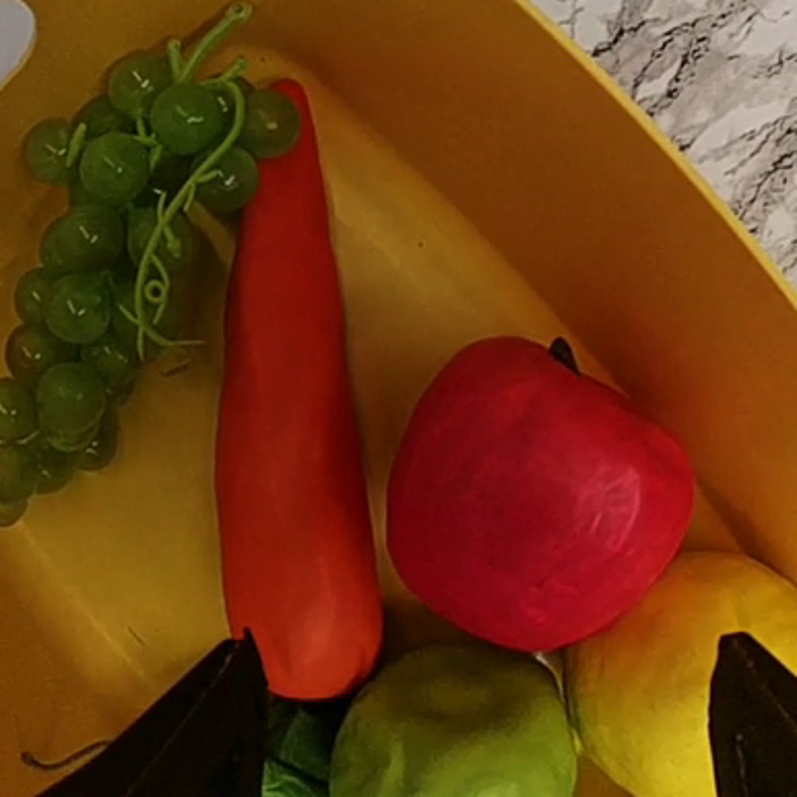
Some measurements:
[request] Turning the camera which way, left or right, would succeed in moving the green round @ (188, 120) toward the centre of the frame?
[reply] left
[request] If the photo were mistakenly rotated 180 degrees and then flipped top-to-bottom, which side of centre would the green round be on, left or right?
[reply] right
